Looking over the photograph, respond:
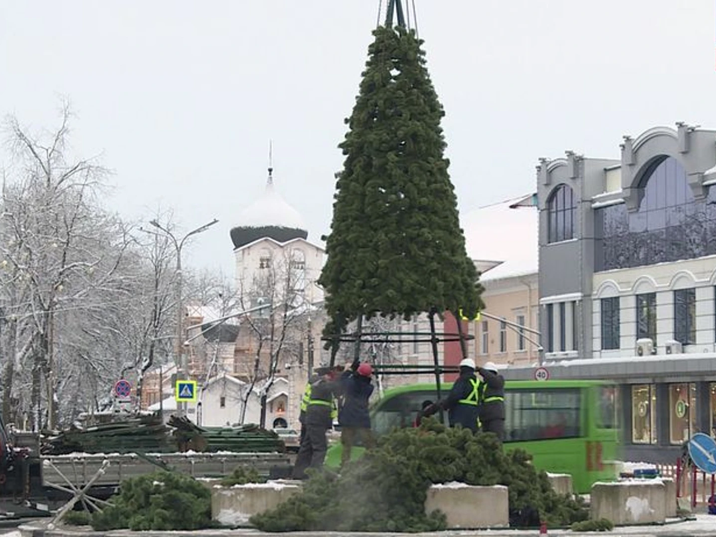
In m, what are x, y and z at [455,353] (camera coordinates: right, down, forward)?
(4.78, 4.19, 76.48)

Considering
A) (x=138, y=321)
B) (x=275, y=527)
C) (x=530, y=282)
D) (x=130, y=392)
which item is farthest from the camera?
(x=530, y=282)

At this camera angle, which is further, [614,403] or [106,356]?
[106,356]

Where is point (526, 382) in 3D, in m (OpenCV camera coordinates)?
(2.81, 1.89, 25.85)

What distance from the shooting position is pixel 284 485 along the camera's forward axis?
67.4 ft

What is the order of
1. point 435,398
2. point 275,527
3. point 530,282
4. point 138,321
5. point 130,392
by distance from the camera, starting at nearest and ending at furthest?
1. point 275,527
2. point 435,398
3. point 130,392
4. point 138,321
5. point 530,282

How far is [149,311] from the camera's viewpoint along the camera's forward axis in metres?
59.4

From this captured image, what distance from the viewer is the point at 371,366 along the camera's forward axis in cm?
2100

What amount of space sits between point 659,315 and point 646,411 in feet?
13.2

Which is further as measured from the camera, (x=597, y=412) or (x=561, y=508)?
(x=597, y=412)

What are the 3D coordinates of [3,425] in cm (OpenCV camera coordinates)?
(-569, 253, 2515)

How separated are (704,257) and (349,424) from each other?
123ft

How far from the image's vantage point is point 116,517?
20.4 m

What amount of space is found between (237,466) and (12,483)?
164 inches

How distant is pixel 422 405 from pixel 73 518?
5967 millimetres

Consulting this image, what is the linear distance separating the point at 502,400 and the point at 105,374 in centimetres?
4118

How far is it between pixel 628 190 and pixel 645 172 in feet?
3.01

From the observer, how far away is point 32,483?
24627 millimetres

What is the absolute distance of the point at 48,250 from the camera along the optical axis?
5069 cm

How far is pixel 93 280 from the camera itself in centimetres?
5398

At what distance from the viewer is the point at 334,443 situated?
83.3 feet

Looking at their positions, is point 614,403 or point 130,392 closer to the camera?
point 614,403

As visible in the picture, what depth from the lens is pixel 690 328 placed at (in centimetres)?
5723
